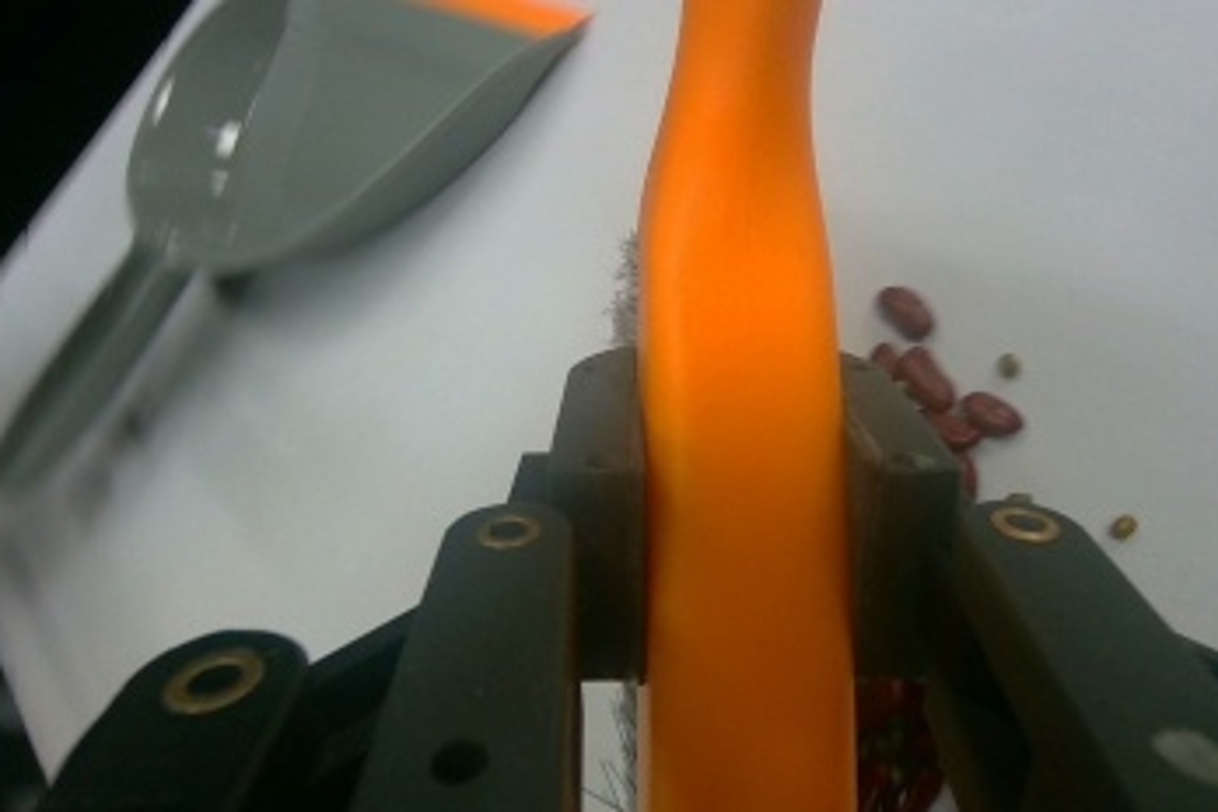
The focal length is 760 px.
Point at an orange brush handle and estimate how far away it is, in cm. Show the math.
Location: (750, 698)
Edges: (645, 420), (838, 420)
Apparent size = 838 - 645 = 193 px
True size ~ 1.8 cm
Depth = focal length * true size / apparent size = 760 * 1.8 / 193 = 7.1 cm
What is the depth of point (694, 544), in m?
0.072
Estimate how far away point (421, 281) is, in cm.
25.8
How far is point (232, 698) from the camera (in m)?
0.056
